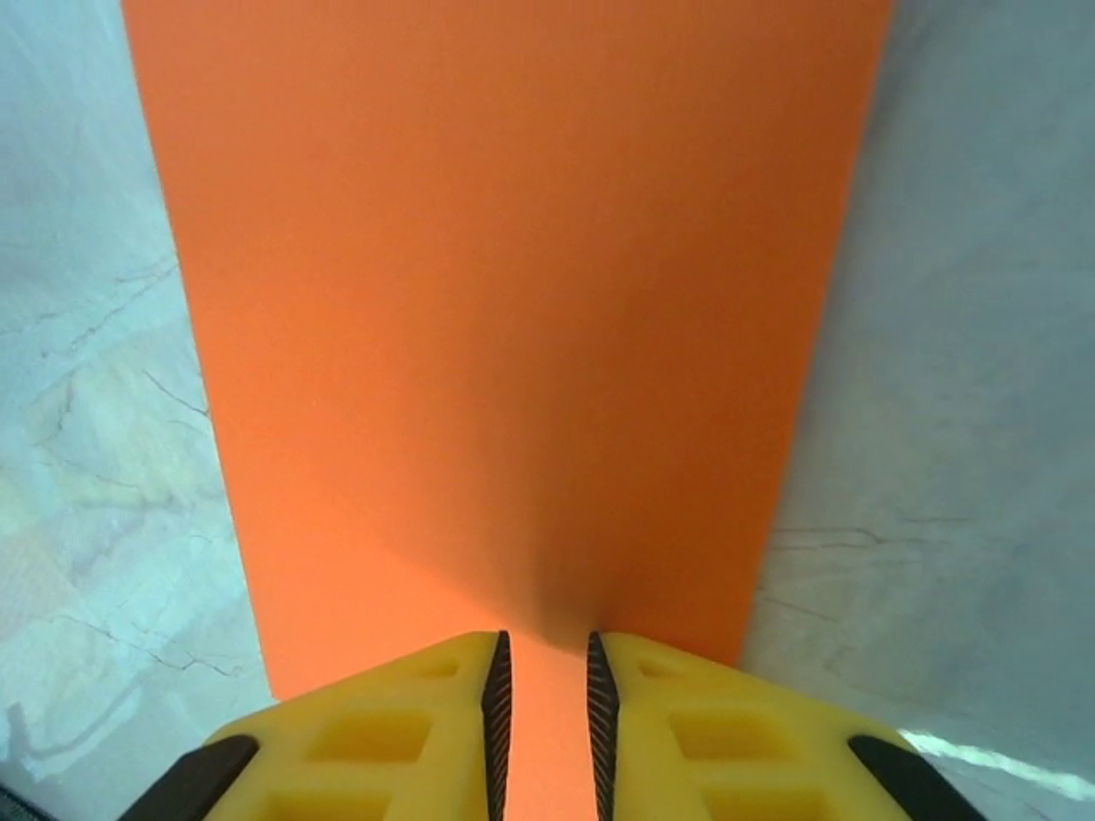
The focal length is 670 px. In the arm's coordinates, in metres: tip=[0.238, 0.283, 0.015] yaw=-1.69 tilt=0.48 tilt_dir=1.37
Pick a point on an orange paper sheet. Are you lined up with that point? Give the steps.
Orange paper sheet: at (507, 247)
Spot straight below the gripper: (568, 639)
Offset right in the picture ≈ -0.007 m
Offset up in the picture ≈ 0.056 m
Picture right, in the arm's axes = (cos(yaw), sin(yaw)) = (cos(-1.69), sin(-1.69)) = (-0.119, -0.993)
Picture up, in the arm's axes = (-sin(yaw), cos(yaw)) = (0.993, -0.119)
Move = offset right · picture right + offset up · picture up = -0.007 · (-0.119, -0.993) + 0.056 · (0.993, -0.119) = (0.056, 0.000) m
Goal = tip + move = (0.238, 0.283) + (0.056, 0.000) = (0.294, 0.283) m
Length of the move = √(0.056² + 0.000²) = 0.056 m
Lined up (within 0.02 m)? 0.056 ≥ 0.02, so no
